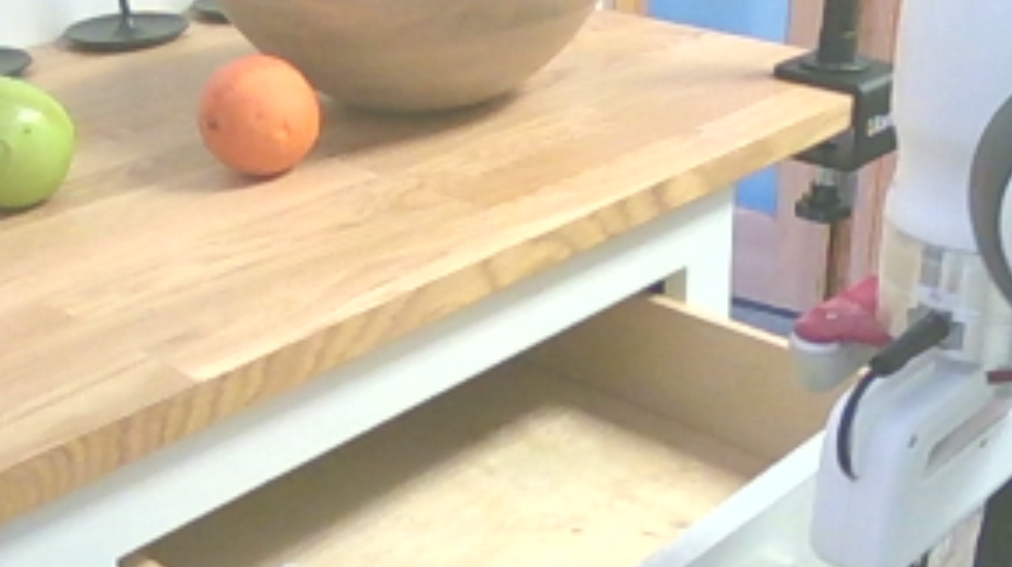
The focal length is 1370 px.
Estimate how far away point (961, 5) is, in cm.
48.7
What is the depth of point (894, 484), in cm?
51.8
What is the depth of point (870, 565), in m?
0.531
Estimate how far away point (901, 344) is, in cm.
52.4
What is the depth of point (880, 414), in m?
0.517
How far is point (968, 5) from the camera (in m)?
0.485
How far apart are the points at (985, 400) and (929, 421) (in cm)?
5.4
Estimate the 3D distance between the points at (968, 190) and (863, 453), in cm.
10.6
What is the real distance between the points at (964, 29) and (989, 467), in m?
0.189
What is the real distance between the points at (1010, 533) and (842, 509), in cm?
15.9
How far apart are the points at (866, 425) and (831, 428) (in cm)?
1.6
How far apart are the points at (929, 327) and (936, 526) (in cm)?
8.3
